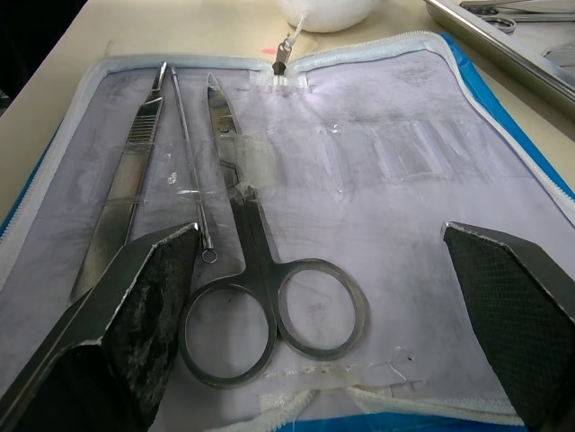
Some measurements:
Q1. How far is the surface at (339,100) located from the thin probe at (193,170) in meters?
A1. About 0.070 m.

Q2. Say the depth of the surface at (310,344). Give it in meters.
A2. About 0.088 m.

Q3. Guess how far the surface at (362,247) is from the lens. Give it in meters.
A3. About 0.105 m.

